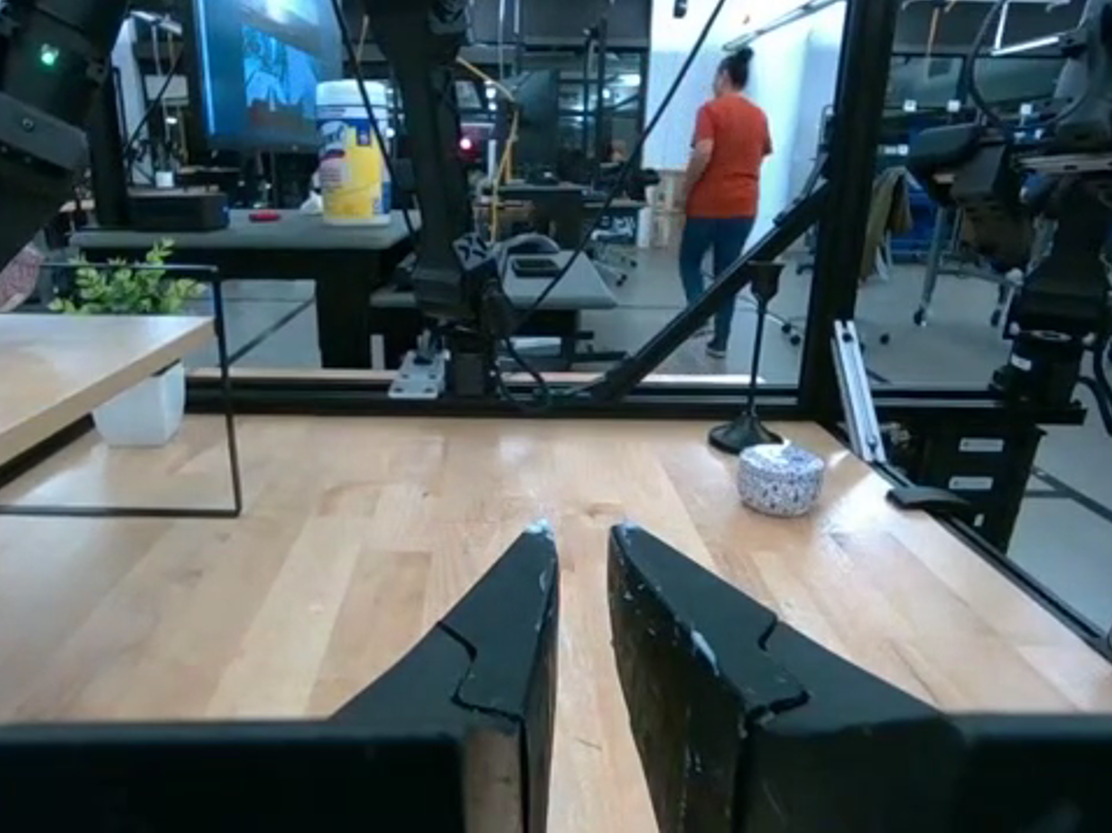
need width of the lavender patterned puck at (782, 473)
In cm, please. Roughly is fine. Format: JSON Answer: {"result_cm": 6}
Find the depth of the lavender patterned puck at (782, 473). In cm, please. Roughly is fine. Format: JSON Answer: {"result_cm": 56}
